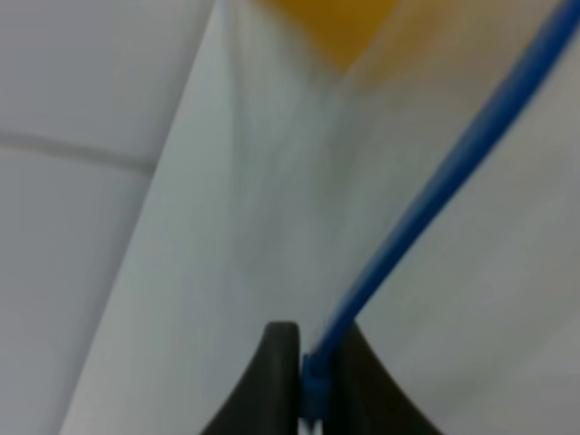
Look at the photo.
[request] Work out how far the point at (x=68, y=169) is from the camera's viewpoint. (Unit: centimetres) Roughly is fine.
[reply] 48 centimeters.
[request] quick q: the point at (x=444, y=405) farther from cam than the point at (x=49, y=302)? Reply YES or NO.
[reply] NO.
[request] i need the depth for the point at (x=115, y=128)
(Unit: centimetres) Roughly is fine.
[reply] 47 centimeters.
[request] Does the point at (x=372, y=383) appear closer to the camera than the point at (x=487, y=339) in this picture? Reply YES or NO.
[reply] YES.
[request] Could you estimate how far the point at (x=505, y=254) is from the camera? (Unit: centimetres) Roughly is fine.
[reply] 18 centimeters.
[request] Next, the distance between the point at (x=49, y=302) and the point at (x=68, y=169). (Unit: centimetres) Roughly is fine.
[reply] 14 centimeters.
